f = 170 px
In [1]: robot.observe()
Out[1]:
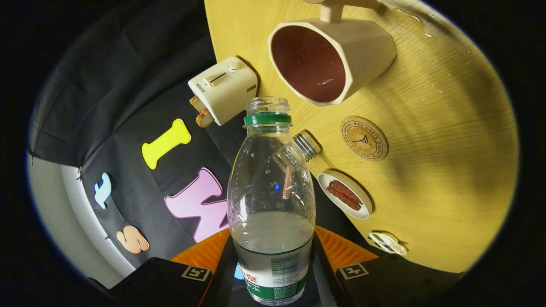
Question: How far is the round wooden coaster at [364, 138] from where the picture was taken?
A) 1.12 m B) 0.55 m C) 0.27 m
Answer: C

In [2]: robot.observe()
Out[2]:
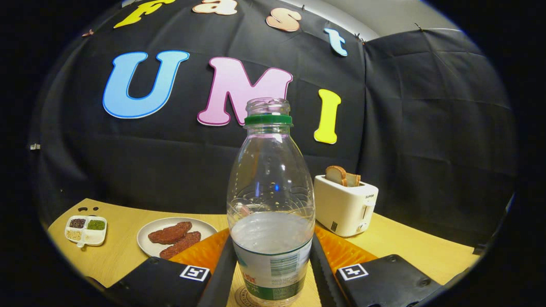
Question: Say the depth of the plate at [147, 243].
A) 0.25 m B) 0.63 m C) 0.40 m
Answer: A

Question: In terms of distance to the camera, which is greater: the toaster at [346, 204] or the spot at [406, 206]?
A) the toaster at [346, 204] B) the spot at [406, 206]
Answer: B

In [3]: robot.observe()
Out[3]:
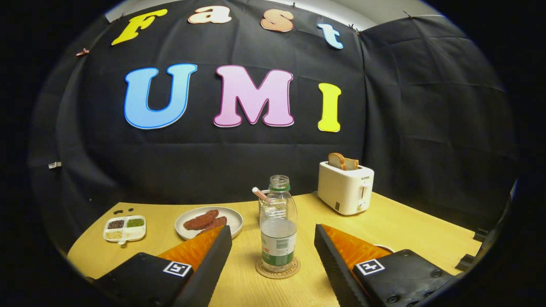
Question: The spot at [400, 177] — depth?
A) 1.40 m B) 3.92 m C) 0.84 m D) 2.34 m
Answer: C

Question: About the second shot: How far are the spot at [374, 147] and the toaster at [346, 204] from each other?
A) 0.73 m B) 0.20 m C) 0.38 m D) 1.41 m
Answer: A

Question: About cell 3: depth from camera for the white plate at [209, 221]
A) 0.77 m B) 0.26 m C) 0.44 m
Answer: C

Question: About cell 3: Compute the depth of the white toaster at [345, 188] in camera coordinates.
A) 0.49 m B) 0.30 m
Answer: A

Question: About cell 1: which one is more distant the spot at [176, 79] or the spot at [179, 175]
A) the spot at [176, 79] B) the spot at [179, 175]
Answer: A

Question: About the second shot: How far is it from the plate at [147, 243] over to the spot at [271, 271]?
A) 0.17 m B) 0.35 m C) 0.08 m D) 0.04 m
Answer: B

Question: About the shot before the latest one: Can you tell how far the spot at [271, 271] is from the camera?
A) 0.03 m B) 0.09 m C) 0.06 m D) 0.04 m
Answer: B

